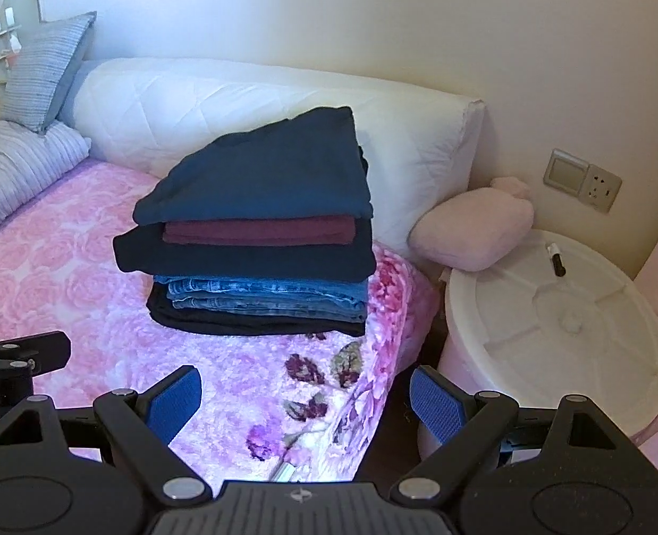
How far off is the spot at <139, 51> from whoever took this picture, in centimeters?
Approximately 101.2 centimeters

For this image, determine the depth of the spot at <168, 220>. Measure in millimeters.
Approximately 556 millimeters

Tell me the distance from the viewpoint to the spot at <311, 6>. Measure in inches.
Approximately 32.2 inches

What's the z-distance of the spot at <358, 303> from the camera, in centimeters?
Approximately 60.1 centimeters

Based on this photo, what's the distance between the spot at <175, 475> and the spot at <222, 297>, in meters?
Approximately 0.550 meters

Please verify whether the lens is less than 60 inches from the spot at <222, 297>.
Yes

